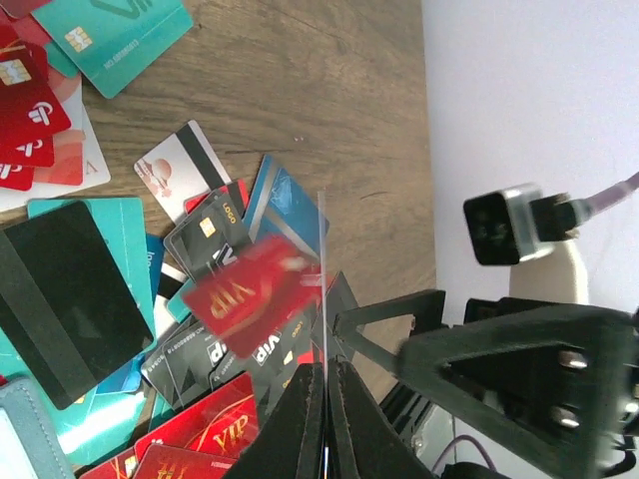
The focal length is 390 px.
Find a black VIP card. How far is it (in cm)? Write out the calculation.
Location: (72, 319)
Edge pixels: (21, 223), (101, 379)
Apparent size = √((101 - 21)² + (379 - 223)²) = 175 px
True size ≈ 8.4 cm
Depth = focal length × true size / apparent size = 390 × 8.4 / 175 = 18.7 cm
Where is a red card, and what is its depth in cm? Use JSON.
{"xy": [165, 461], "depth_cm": 22.3}
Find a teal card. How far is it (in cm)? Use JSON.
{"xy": [112, 37], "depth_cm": 19.8}
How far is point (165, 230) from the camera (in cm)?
22.8
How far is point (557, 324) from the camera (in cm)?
14.4
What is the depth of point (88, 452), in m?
0.193
